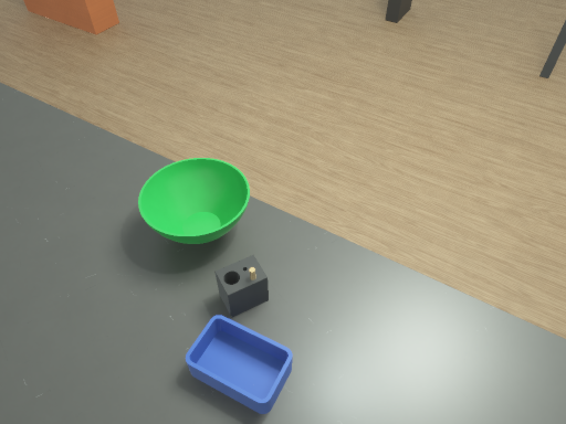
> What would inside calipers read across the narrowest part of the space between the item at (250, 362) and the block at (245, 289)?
20 millimeters
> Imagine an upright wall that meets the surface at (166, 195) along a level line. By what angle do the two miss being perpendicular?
56 deg
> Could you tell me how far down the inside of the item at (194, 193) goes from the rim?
79 millimeters
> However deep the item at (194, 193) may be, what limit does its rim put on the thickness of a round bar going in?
170 millimeters
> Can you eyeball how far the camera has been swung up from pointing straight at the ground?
42 deg
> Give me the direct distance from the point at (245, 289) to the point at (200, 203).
231 millimeters
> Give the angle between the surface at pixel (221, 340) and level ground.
1 deg
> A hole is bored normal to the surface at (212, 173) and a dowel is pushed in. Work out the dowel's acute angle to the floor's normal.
63 deg
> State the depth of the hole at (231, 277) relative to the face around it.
27 millimeters
